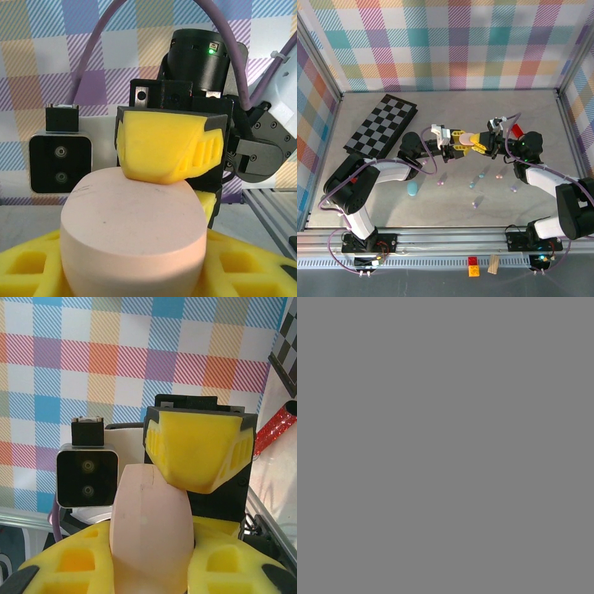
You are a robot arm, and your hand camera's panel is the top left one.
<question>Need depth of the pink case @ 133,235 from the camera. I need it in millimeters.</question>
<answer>Somewhere near 54 mm.</answer>
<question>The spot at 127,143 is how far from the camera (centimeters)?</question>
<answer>I'd estimate 8.7 cm.</answer>
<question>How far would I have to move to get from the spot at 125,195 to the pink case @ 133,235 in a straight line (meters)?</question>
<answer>It comes to 0.017 m.</answer>
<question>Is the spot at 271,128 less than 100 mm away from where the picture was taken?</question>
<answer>No.</answer>
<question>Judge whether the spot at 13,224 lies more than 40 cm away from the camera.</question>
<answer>Yes.</answer>
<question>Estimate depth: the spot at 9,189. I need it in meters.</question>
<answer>Looks like 0.710 m.</answer>
